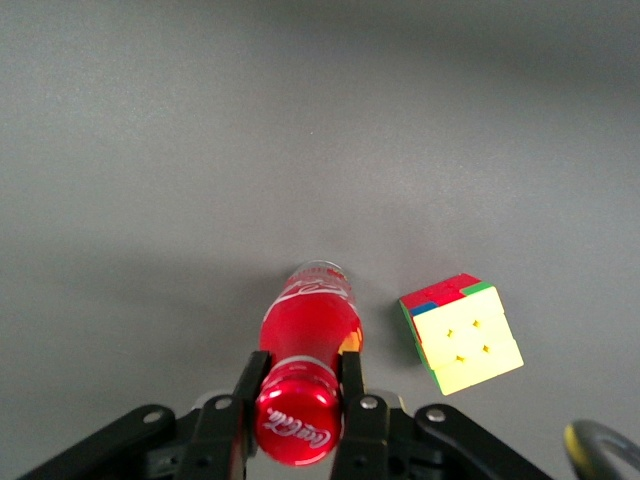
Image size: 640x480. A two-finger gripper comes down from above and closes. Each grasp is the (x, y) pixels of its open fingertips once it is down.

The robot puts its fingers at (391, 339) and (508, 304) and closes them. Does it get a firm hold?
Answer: Yes

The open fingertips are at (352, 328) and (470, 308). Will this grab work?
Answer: No

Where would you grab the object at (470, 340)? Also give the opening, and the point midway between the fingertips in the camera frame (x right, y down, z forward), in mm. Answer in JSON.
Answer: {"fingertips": [[400, 347], [505, 307]], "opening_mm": 79, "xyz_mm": [91, 62, 272]}

